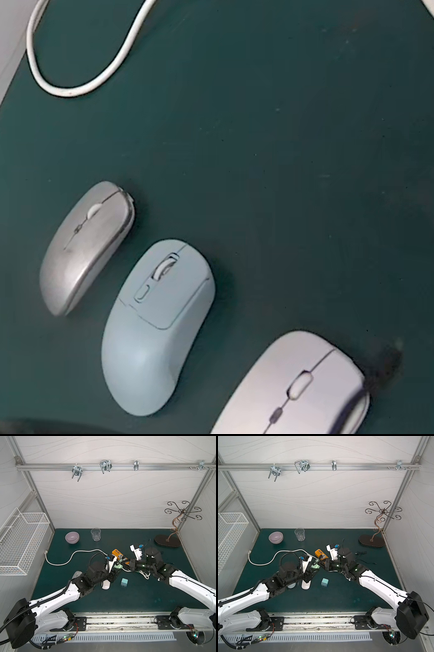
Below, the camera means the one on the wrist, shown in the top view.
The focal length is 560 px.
**Is point (311, 433) nearer than 200mm to the camera or not? Return a boolean.**
False

**What depth does the camera see point (64, 309) at in mm? Leave out the unit.**
432

**Of point (146, 130) and point (228, 245), which sits deeper in the scene?**
point (146, 130)

**What depth does the camera see point (220, 117) at in mm? Leave out the unit.**
424

**How far is it from point (220, 117) over to point (228, 245) in mm? Leave out the unit.**
95

**How far would I have to move to get from point (64, 309) to point (311, 433) in a straight line in mm? Leave out the unit.**
216

